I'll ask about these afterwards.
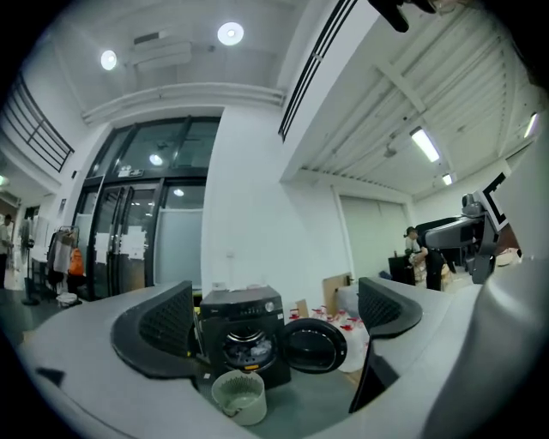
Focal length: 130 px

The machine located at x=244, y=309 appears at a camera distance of 0.78 metres.
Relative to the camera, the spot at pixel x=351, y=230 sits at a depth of 2.50 metres.
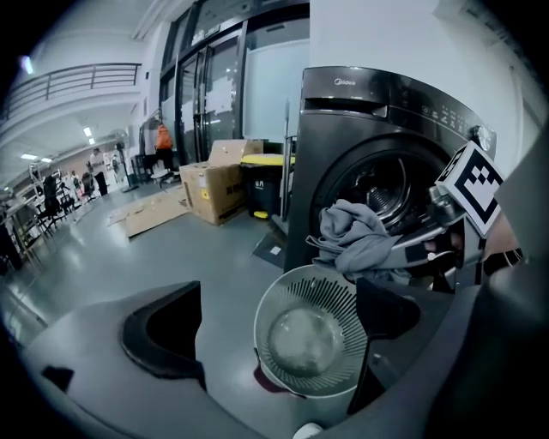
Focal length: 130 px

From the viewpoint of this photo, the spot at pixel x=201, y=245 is 0.84 metres away.
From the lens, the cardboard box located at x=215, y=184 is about 0.91 metres away.
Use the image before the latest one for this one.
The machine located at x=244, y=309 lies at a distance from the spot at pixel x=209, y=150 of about 2.94 metres.
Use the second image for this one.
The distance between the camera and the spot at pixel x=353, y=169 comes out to 0.28 metres.
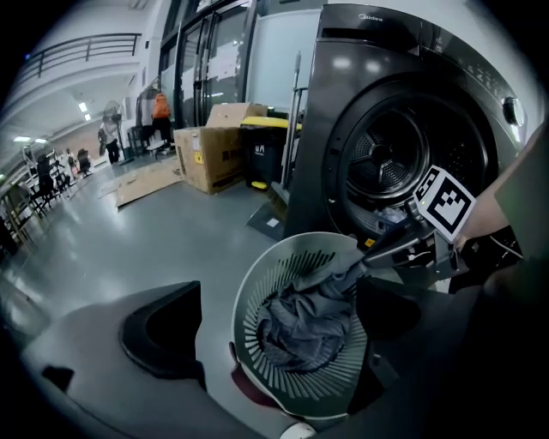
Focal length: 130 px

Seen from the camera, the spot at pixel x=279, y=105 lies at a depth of 1.16 metres.
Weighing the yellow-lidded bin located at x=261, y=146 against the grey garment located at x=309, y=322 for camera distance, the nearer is the grey garment.
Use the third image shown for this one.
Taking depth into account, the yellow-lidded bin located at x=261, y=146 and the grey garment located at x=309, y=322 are 0.98 metres apart.
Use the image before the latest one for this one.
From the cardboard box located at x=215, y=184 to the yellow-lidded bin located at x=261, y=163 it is 0.39 metres.
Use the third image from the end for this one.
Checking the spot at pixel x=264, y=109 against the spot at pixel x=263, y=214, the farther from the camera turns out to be the spot at pixel x=264, y=109.
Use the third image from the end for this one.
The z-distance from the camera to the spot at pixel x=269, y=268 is 1.71 metres.
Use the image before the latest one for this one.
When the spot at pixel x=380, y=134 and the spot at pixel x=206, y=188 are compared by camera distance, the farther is the spot at pixel x=206, y=188.
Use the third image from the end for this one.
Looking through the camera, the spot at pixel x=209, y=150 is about 2.43 metres away.
